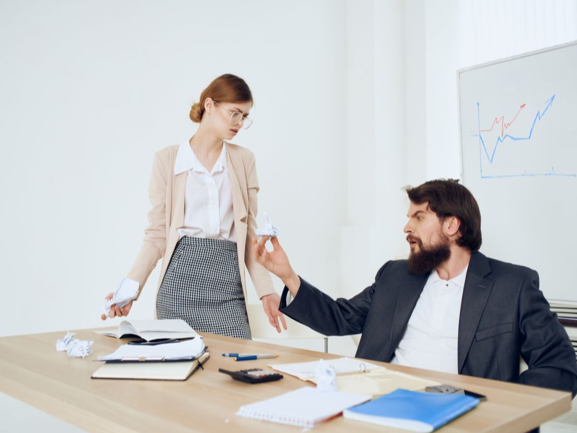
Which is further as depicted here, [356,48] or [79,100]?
[356,48]

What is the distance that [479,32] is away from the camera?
4213 mm

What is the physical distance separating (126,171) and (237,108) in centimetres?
120

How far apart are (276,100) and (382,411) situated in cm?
329

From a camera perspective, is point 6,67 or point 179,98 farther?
point 179,98

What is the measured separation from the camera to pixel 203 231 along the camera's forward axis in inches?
86.0

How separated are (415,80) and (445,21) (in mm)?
507

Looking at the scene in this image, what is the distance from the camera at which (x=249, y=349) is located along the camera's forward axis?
5.35 ft

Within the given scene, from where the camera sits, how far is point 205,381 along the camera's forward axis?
125 cm

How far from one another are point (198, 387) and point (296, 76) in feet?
10.7

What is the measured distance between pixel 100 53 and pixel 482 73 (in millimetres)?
2171

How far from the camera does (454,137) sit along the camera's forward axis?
14.2 ft

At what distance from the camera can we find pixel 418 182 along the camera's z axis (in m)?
4.25

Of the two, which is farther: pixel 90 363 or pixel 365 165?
pixel 365 165

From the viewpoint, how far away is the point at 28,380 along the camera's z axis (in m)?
1.28

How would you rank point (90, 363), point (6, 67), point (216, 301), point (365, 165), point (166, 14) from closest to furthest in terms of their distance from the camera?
point (90, 363) < point (216, 301) < point (6, 67) < point (166, 14) < point (365, 165)

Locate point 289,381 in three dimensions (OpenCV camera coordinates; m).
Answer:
(0.00, 0.37, 1.23)

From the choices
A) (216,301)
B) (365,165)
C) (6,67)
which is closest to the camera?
(216,301)

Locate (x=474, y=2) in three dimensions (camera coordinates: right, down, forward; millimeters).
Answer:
(1428, -1638, 4236)

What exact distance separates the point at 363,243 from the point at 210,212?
2099mm

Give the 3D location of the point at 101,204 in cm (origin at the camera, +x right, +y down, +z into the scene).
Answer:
(-104, -7, 307)

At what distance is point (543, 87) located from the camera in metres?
2.92

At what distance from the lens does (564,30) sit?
3743 millimetres
